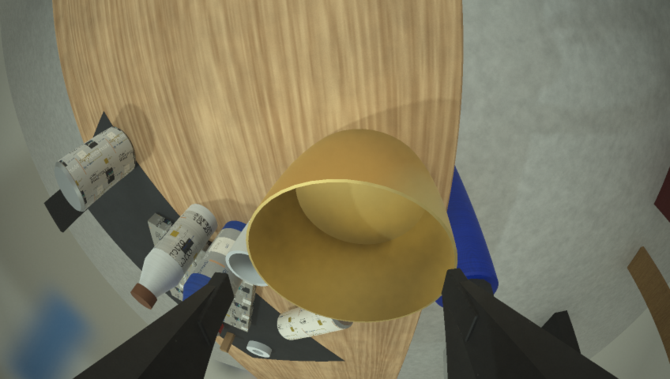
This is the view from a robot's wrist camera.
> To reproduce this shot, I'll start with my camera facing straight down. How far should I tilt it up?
35 degrees
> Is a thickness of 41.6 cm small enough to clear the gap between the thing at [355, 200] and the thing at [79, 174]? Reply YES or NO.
NO
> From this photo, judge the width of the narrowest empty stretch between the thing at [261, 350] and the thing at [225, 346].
3.9 cm
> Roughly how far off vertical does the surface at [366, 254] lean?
9 degrees
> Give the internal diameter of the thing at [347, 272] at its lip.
14.8 cm
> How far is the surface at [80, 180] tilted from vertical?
0 degrees
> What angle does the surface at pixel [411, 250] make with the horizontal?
83 degrees
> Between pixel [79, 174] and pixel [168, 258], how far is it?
15.2 cm
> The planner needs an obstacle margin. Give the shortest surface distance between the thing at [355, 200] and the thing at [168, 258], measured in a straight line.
12.4 cm
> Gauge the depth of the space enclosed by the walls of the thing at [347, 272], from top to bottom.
9.4 cm
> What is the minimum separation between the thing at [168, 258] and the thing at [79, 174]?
10.6 cm
